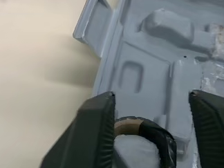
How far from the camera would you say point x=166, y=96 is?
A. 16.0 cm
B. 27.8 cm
A.
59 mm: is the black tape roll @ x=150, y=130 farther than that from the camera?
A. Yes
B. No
A.
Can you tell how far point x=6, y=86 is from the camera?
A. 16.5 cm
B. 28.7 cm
A.
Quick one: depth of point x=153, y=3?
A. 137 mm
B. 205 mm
B.
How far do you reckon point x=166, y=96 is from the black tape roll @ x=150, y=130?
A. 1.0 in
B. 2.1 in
A.
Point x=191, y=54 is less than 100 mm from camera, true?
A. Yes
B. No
B.
